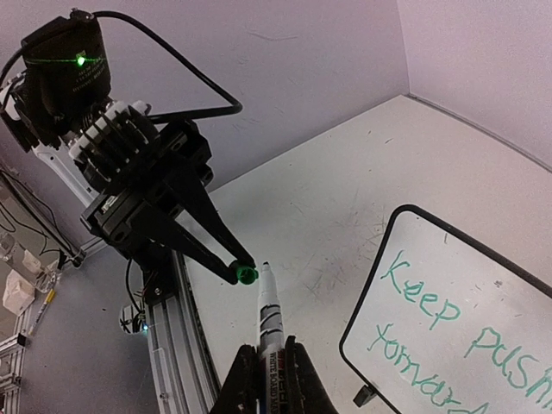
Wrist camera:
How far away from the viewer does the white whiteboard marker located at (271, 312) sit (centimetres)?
About 11.0 centimetres.
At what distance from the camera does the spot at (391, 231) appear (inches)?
About 10.3 inches.
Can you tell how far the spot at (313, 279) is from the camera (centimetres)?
About 45.1 centimetres.
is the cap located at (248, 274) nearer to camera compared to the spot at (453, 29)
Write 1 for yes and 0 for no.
1
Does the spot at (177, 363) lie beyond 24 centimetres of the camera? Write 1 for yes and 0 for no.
1
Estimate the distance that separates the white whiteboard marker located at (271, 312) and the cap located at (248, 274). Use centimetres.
About 8.0 centimetres.
